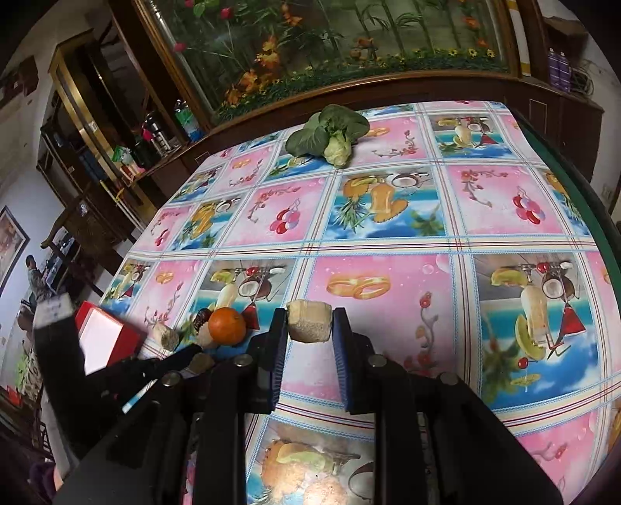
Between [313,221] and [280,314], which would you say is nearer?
[280,314]

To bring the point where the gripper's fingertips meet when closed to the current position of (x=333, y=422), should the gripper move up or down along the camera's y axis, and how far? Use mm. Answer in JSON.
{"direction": "down", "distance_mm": 75}

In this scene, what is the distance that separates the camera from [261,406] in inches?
2.48

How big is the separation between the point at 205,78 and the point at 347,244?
59.00 inches

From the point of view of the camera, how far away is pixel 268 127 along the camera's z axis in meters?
1.167

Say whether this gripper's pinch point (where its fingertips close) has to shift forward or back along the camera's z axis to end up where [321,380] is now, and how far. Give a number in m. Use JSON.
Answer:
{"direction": "forward", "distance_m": 0.025}

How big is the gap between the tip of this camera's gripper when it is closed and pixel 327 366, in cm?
5.5

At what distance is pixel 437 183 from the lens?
0.242 metres

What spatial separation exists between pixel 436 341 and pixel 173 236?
43.7 cm

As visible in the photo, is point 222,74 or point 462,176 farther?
point 222,74

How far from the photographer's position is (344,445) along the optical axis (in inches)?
4.62

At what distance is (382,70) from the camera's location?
84.3 centimetres

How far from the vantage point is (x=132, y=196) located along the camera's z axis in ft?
5.646

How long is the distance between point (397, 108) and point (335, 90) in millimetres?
755

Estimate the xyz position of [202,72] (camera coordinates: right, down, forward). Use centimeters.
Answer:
(-63.4, -110.8, 101.8)

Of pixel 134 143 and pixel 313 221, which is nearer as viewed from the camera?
pixel 313 221

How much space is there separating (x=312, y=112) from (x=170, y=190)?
1.184 metres

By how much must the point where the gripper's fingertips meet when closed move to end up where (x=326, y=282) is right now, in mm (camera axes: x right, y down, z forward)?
(15, -13, 80)

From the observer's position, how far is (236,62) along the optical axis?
3.111 feet

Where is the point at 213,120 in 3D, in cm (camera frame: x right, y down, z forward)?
(-60.1, -86.2, 125.5)

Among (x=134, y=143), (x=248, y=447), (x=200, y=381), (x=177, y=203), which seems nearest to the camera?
(x=200, y=381)

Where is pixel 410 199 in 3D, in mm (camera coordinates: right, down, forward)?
(113, -63, 242)

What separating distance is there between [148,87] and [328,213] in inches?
66.46

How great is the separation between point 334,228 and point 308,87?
3.711 ft

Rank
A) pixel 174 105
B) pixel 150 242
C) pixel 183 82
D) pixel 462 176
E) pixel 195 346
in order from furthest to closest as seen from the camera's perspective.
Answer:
pixel 174 105, pixel 183 82, pixel 150 242, pixel 462 176, pixel 195 346

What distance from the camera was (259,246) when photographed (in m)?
0.278

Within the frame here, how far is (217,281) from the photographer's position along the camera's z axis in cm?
26.5
